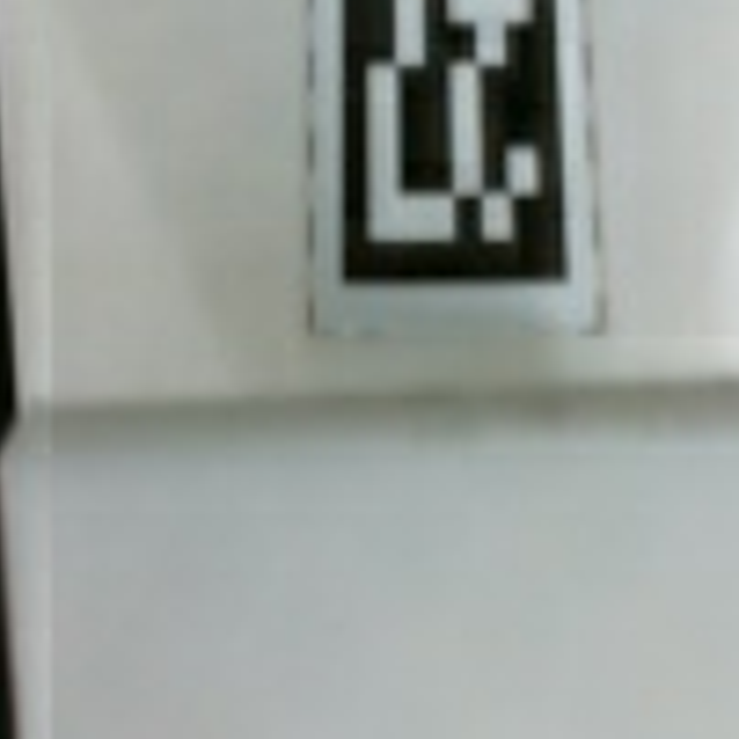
depth of the surface at (x=267, y=691)
Measure in inches. Format: JSON

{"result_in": 3.2}

depth of the surface at (x=362, y=596)
Measure in inches. Format: JSON

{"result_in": 3.1}

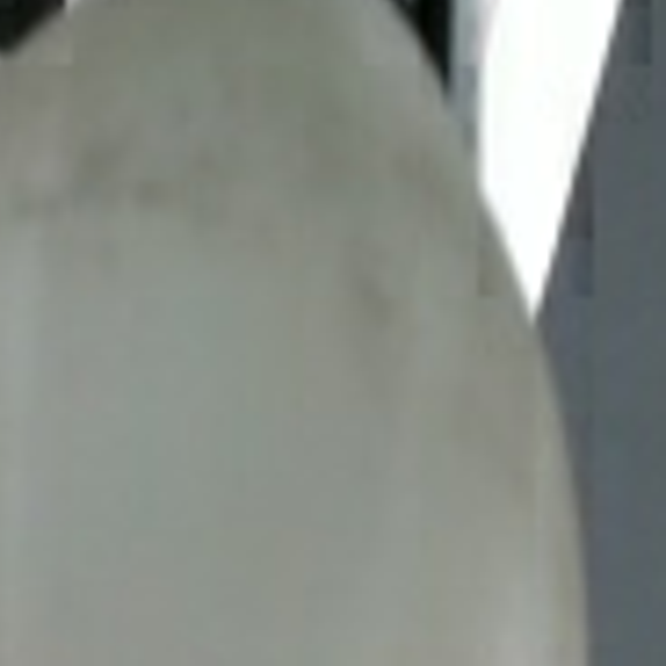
depth of the surface at (x=285, y=155)
Measure in inches. Format: JSON

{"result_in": 3.0}

depth of the surface at (x=655, y=459)
Measure in inches. Format: JSON

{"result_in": 10.7}

